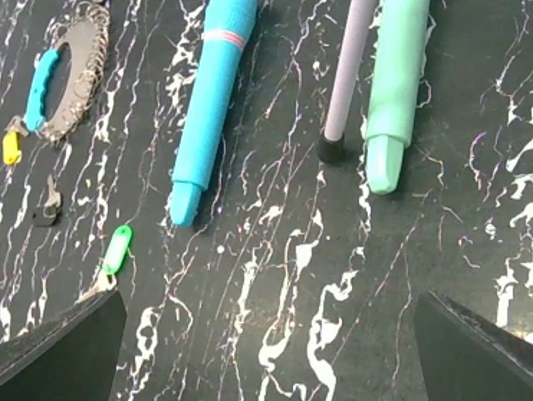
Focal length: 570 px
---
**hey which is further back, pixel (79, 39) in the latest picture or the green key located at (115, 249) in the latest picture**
Of pixel (79, 39) in the latest picture and the green key located at (115, 249) in the latest picture, the one with the larger depth is pixel (79, 39) in the latest picture.

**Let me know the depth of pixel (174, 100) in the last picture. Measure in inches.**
Pixel (174, 100) in the last picture has a depth from the camera of 22.4 in.

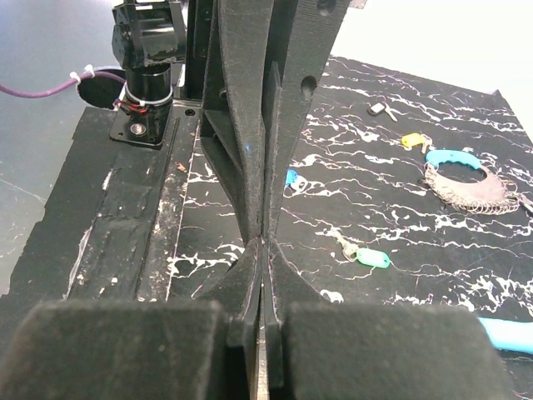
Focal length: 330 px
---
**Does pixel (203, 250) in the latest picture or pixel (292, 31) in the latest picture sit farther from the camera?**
Comparing pixel (203, 250) in the latest picture with pixel (292, 31) in the latest picture, the object at greater depth is pixel (203, 250) in the latest picture.

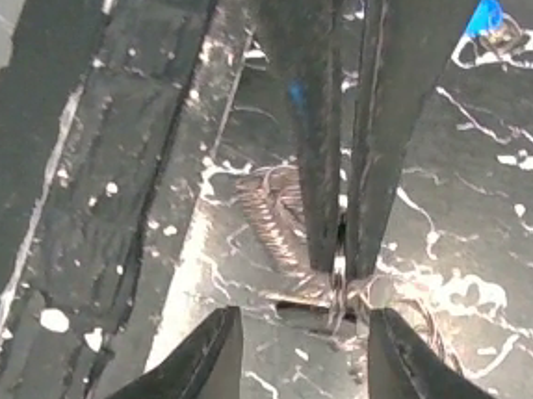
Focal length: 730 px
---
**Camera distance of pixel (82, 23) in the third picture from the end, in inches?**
From where the picture was taken, pixel (82, 23) in the third picture from the end is about 28.3 in away.

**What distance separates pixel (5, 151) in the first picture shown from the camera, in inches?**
Relative to the camera, pixel (5, 151) in the first picture shown sits at a depth of 28.1 in.

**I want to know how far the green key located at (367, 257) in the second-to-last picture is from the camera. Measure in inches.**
Relative to the camera, the green key located at (367, 257) in the second-to-last picture sits at a depth of 16.8 in.

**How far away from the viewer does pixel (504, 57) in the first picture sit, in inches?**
The camera sees pixel (504, 57) in the first picture at a depth of 15.2 in.

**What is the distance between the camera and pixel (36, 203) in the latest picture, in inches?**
The depth at pixel (36, 203) in the latest picture is 18.7 in.

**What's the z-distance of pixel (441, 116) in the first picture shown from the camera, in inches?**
The distance between the lens and pixel (441, 116) in the first picture shown is 15.6 in.

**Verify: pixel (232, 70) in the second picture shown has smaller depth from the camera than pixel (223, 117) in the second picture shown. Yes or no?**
yes

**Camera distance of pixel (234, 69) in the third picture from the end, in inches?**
The depth of pixel (234, 69) in the third picture from the end is 20.1 in.

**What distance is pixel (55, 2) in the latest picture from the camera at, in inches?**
In camera coordinates, pixel (55, 2) in the latest picture has a depth of 19.4 in.

